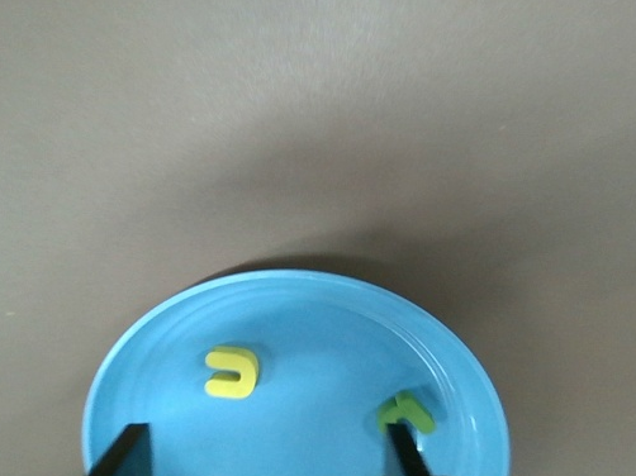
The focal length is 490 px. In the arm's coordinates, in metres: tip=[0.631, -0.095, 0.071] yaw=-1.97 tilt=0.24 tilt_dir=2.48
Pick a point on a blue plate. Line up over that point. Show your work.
Blue plate: at (170, 379)
Spot straight below the gripper: (285, 343)
Offset right in the image ≈ -0.057 m
Offset up in the image ≈ -0.020 m
Image right, in the arm's axes = (cos(yaw), sin(yaw)) = (cos(-1.97), sin(-1.97)) = (-0.389, -0.921)
Image up, in the arm's axes = (-sin(yaw), cos(yaw)) = (0.921, -0.389)
Move = offset right × image right + offset up × image up = -0.057 × (-0.389, -0.921) + (-0.020) × (0.921, -0.389) = (0.004, 0.060) m
New position = tip + move = (0.631, -0.095) + (0.004, 0.060) = (0.635, -0.035) m
Length of the move = √(0.004² + 0.060²) = 0.060 m
Lined up already (within 0.02 m)? 0.060 ≥ 0.02, so no
